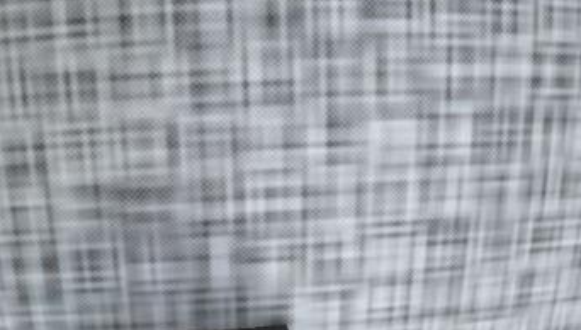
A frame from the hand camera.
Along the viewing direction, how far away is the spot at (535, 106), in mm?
254

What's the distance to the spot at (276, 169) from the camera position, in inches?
10

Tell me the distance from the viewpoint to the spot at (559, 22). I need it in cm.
25

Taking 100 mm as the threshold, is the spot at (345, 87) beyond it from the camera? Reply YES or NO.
YES.

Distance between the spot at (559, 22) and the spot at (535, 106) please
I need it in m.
0.03

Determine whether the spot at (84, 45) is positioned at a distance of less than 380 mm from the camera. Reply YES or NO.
YES.

